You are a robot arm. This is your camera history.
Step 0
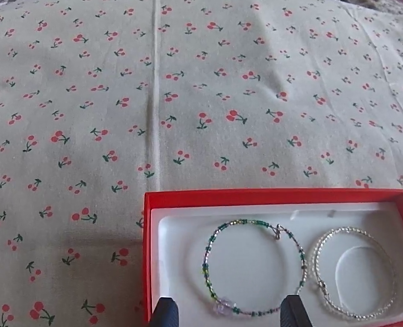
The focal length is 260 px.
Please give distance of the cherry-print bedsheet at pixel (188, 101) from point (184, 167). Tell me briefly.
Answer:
0.074 m
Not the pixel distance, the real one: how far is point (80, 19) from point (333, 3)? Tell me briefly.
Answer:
It comes to 0.376 m.
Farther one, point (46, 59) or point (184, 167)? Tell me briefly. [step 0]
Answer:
That's point (46, 59).
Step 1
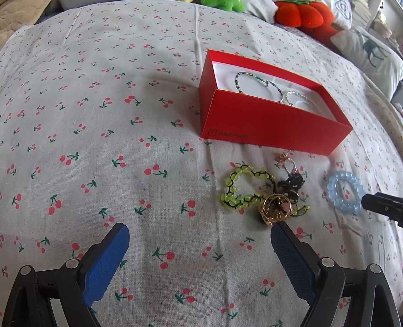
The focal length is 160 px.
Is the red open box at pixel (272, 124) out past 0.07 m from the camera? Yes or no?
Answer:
yes
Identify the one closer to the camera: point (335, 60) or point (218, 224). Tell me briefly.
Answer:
Should be point (218, 224).
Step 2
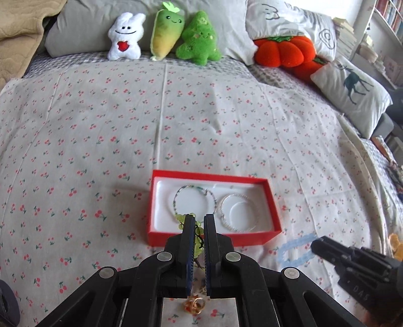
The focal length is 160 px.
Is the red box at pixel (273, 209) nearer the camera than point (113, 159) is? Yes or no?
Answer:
yes
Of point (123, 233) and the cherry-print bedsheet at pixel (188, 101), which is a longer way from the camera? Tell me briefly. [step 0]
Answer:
It's the cherry-print bedsheet at pixel (188, 101).
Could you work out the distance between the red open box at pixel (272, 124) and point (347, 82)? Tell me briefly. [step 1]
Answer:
I get 0.498 m.
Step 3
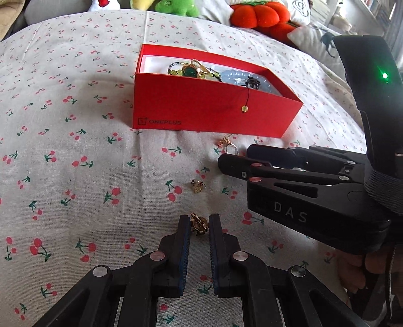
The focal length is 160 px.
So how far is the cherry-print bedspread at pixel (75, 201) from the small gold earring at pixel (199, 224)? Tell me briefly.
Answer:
~0.089 m
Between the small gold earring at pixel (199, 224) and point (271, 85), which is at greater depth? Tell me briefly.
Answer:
Point (271, 85) is farther.
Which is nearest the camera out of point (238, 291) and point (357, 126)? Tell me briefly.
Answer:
Point (238, 291) is closer.
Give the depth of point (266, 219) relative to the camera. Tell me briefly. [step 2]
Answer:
It's about 0.260 m away.
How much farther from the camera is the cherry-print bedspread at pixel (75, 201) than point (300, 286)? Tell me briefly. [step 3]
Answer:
Around 0.052 m deeper.
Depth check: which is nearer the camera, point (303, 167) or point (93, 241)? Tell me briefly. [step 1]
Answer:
The closer one is point (93, 241).
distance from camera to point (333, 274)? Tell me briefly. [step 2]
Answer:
Roughly 0.243 m from the viewpoint.
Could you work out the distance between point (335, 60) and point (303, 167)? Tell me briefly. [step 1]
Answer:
Roughly 0.527 m.
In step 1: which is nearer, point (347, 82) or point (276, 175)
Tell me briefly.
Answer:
Point (276, 175) sits closer.
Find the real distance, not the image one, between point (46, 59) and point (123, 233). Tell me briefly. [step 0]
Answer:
Estimated: 0.246 m.
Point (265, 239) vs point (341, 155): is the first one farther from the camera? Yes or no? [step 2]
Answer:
no
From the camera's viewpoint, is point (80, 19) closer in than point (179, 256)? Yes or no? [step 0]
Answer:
no
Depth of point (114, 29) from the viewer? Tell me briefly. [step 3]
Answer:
Its depth is about 0.295 m.
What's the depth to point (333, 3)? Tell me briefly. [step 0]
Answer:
Around 0.433 m.
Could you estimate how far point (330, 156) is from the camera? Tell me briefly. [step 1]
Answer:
About 0.216 m.
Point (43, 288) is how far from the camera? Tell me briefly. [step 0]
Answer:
I'd estimate 0.181 m.
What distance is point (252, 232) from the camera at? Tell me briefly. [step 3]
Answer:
Roughly 0.128 m from the viewpoint.
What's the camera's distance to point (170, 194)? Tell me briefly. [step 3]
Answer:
0.133 m.
